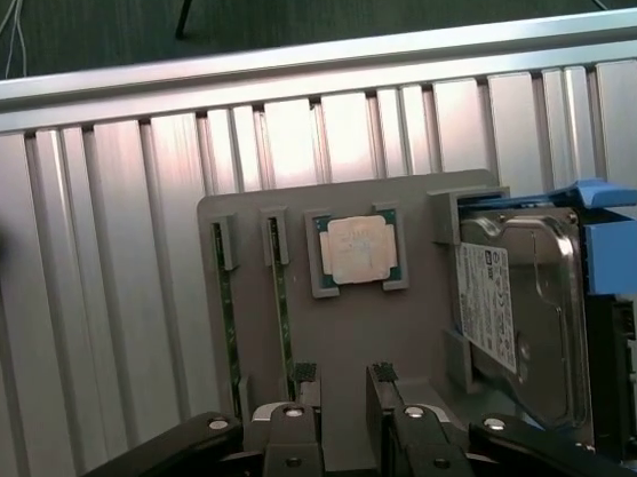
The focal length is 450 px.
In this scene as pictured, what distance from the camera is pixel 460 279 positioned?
0.938ft

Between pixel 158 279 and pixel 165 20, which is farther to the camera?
pixel 165 20

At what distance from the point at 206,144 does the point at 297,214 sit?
0.277ft

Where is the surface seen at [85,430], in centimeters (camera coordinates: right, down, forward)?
(-16.6, 13.7, 31.8)

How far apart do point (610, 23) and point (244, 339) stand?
1.124 feet

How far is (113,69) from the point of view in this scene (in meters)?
0.31

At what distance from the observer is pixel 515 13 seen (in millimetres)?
1122

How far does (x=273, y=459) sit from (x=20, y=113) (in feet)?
1.07

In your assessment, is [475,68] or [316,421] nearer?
[316,421]

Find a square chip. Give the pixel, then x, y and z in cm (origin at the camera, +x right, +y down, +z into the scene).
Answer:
(359,248), at (2.7, 0.7, 29.7)

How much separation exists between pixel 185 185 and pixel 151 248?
0.05 metres

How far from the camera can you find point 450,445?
9.0 cm

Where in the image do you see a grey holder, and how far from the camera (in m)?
[413,326], 0.313 m

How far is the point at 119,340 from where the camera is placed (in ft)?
1.04

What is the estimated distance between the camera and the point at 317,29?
110.6 cm

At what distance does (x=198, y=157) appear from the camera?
313 mm

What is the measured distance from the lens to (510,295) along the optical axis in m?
0.22

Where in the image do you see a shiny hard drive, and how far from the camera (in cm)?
[528, 320], 20.1 cm

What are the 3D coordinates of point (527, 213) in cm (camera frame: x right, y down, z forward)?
(9.4, -1.1, 20.1)

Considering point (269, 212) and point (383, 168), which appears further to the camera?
point (383, 168)
